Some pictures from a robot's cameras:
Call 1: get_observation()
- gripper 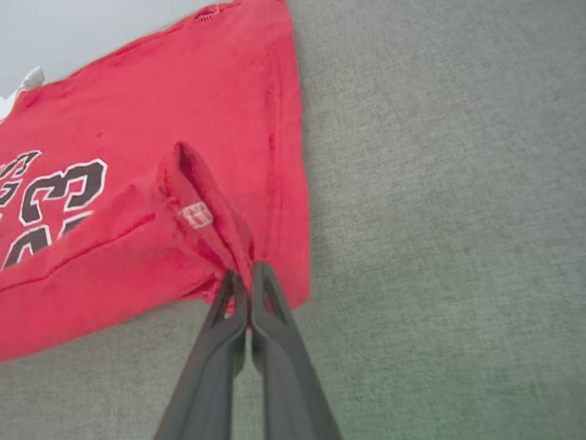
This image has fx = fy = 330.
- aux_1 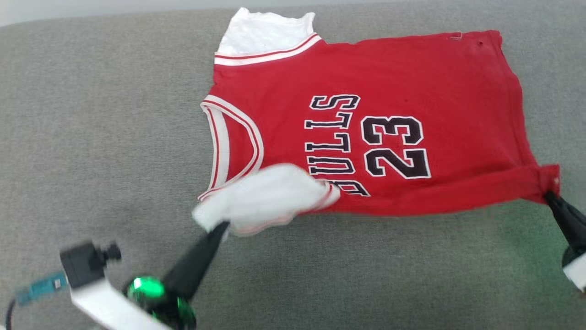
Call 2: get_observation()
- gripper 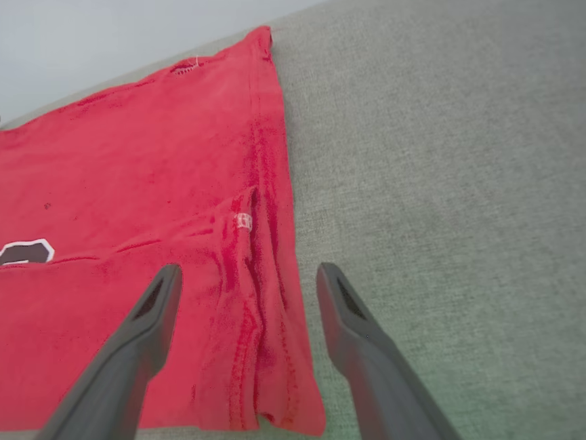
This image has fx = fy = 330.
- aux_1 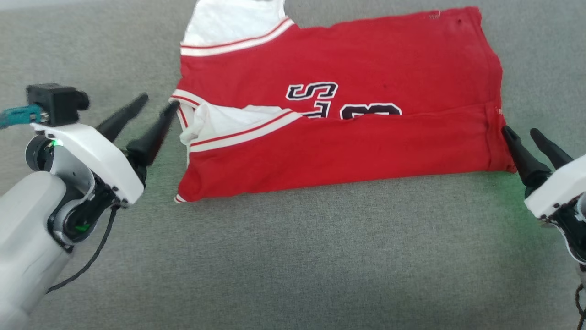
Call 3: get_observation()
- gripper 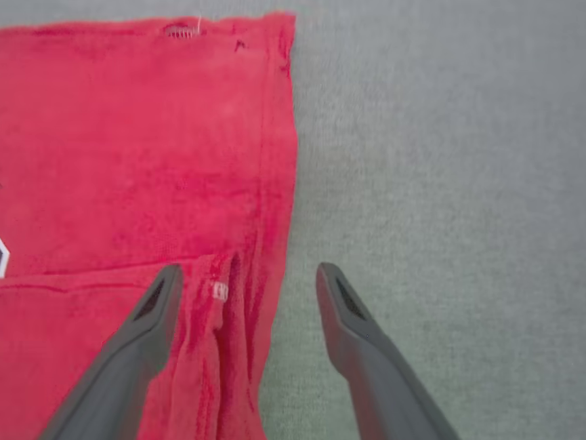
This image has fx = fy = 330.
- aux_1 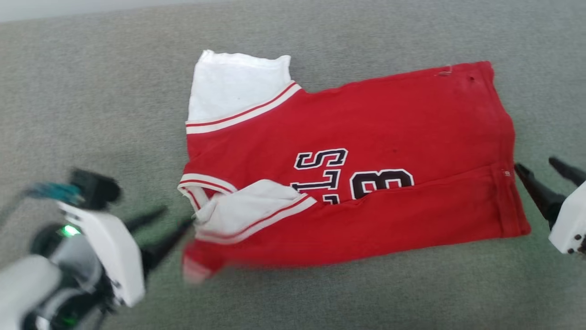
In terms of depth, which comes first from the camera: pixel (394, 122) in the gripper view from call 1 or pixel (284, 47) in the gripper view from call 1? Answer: Pixel (394, 122) in the gripper view from call 1
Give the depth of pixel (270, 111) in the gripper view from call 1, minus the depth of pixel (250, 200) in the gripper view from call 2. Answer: 3.0 cm
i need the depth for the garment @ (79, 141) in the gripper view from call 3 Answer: About 16.1 cm
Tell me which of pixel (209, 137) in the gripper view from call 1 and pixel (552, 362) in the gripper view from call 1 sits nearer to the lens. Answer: Pixel (552, 362) in the gripper view from call 1
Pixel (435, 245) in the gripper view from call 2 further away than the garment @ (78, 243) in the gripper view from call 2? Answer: No
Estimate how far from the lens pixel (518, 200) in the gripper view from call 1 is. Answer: About 14.8 cm
